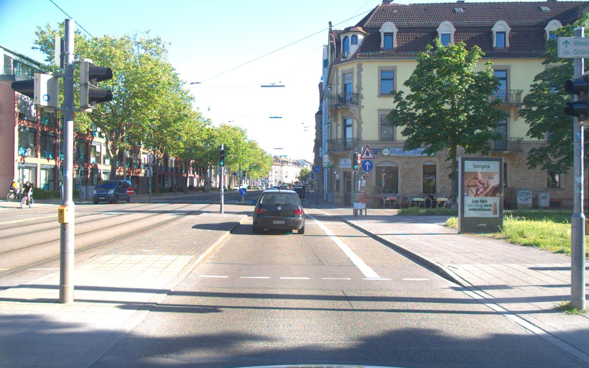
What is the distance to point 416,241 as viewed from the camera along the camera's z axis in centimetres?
1389

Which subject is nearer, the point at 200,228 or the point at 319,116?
the point at 200,228

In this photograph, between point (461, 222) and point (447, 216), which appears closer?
point (461, 222)

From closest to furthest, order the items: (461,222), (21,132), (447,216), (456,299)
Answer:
(456,299) < (461,222) < (447,216) < (21,132)

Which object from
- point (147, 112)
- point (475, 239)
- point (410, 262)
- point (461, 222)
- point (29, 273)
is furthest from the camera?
point (147, 112)

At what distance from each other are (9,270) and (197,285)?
3679 mm

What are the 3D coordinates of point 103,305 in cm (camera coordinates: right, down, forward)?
(-250, 151, 631)

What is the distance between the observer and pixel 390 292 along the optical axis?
24.7 feet

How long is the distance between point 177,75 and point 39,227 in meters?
44.9

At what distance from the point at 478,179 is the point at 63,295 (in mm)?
13053

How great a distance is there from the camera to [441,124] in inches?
1059

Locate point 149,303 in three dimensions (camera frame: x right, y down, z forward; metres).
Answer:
(-1.97, 1.53, 6.51)

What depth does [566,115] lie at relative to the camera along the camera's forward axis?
999 inches

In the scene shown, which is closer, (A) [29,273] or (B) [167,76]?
(A) [29,273]

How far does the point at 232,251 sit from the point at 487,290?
6.12 m

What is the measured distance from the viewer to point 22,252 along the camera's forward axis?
11.5m

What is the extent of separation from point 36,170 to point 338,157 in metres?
29.7

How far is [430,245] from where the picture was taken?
12861mm

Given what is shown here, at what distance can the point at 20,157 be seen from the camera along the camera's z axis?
45.6 meters

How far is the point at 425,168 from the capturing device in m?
40.3

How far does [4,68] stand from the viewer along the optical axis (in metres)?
45.2

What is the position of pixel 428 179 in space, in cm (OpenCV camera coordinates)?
(1214, -16, 4657)

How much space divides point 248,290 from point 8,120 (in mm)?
45374
